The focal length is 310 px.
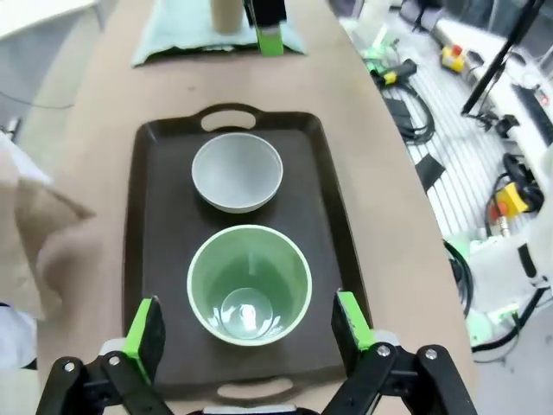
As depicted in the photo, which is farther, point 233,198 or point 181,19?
point 181,19

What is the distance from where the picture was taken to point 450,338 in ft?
1.192

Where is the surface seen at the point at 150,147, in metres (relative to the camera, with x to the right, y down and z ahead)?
(-0.185, -0.103, 0.456)

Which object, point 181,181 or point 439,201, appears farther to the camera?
point 439,201

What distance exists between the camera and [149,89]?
518 millimetres

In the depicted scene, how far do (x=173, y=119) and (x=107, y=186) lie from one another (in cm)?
14.3

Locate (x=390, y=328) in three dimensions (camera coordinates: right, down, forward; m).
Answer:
(0.155, 0.149, 0.368)

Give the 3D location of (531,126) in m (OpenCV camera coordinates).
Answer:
(0.854, -0.285, 0.738)

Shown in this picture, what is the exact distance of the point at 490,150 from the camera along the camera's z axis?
0.738m

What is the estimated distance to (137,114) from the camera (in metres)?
0.489

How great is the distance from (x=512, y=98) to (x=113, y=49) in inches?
47.27

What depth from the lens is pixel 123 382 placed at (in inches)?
3.17

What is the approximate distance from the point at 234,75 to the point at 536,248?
60.2cm

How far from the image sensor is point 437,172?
656 millimetres

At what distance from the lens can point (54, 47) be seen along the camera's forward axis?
2.017 meters

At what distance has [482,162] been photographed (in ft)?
2.332

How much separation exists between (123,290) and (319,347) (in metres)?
0.241

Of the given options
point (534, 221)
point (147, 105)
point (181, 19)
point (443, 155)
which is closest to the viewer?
point (534, 221)

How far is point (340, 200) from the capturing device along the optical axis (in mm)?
413

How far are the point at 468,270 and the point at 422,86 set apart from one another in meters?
0.600

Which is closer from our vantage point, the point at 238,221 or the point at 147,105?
the point at 238,221

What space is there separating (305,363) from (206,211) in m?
0.233

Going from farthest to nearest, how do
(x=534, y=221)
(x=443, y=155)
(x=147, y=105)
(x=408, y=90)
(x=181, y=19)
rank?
(x=408, y=90), (x=443, y=155), (x=181, y=19), (x=147, y=105), (x=534, y=221)
